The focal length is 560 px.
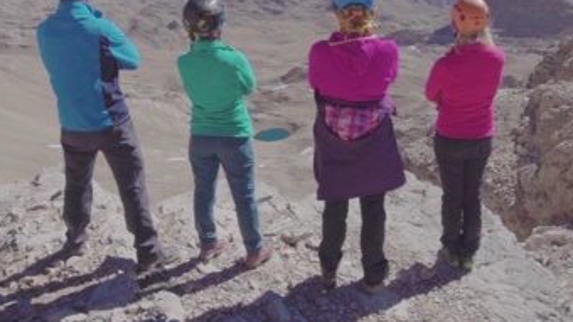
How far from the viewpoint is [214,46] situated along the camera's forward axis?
462 centimetres

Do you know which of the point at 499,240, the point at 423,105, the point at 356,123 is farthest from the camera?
the point at 423,105

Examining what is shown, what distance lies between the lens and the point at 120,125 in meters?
4.97

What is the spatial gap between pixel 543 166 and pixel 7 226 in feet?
33.5

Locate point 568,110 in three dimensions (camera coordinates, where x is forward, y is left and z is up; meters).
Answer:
(13.34, -6.97, 1.25)

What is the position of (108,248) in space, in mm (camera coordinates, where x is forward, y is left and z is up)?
(5797, 1766, -857)

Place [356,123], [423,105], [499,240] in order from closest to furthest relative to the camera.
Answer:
[356,123] < [499,240] < [423,105]

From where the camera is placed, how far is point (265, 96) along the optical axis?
7107 cm

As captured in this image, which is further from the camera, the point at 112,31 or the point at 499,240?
the point at 499,240

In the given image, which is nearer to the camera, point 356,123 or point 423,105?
point 356,123

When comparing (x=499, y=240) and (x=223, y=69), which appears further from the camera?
(x=499, y=240)

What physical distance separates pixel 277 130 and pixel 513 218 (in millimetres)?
46965

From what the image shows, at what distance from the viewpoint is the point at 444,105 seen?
16.6ft

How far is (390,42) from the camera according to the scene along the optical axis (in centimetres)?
438

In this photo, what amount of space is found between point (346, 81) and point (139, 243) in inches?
95.4

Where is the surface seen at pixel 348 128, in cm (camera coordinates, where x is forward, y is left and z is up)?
(445, -50, 26)

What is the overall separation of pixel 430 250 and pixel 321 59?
2.78 m

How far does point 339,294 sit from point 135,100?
46910 millimetres

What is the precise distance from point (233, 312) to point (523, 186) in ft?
32.2

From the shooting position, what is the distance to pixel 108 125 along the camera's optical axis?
15.9 feet

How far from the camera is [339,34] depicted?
439 cm

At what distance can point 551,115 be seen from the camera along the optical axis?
44.8ft

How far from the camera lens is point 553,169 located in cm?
1137
